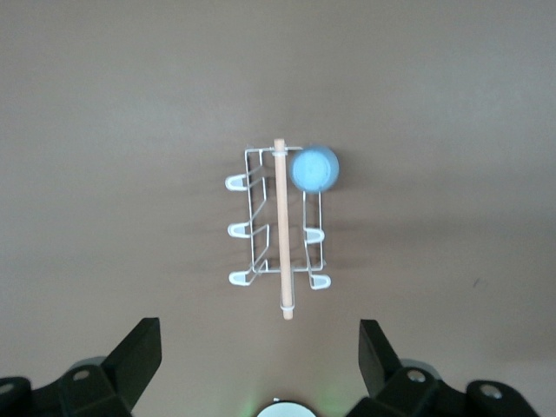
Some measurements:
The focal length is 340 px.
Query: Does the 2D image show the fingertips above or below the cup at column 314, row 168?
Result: Below.
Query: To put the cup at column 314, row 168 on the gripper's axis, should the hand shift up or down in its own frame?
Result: Up.
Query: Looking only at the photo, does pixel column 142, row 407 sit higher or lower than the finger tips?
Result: Lower.
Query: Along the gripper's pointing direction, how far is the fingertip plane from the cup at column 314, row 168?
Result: Roughly 12 inches.
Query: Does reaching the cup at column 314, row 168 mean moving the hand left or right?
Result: Right.
